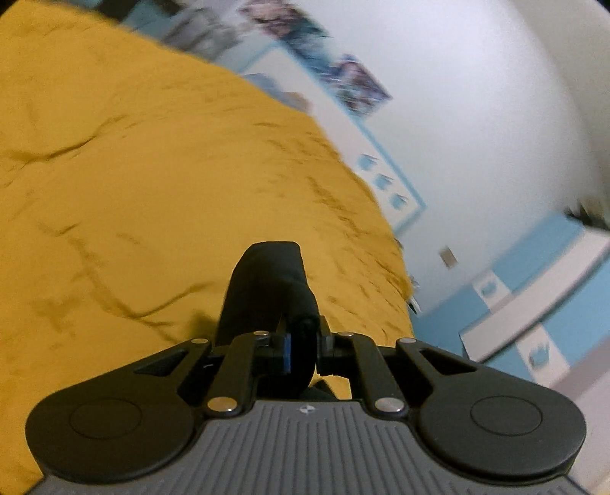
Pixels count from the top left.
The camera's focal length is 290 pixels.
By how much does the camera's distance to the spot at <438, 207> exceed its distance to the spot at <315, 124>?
0.5 m

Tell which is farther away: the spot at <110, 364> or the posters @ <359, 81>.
the posters @ <359, 81>

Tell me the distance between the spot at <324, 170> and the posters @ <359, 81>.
0.9 m

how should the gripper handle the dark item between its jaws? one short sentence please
keep a gentle but steady grip and lift it slowly so it doesn't slip or snag.

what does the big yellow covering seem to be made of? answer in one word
fabric

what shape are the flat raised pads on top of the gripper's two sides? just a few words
round, like flat discs

